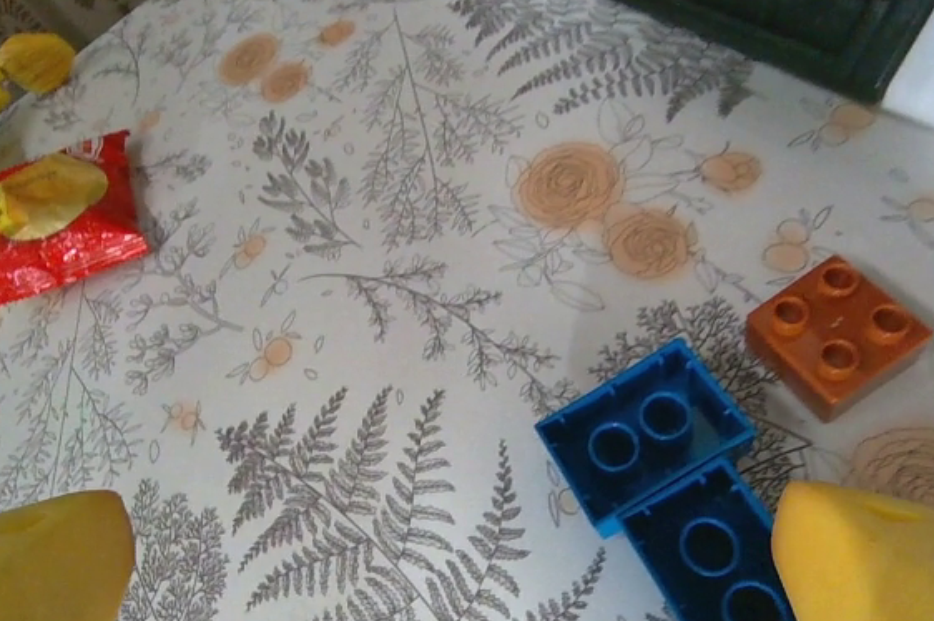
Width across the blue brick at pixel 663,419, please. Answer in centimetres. About 3.1 centimetres.
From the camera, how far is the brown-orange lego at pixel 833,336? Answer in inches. About 6.6 inches.
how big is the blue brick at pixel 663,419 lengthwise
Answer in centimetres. About 4.7 centimetres.
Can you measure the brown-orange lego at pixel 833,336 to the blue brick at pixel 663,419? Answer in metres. About 0.048 metres.
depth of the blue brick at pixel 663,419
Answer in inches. About 6.9 inches.
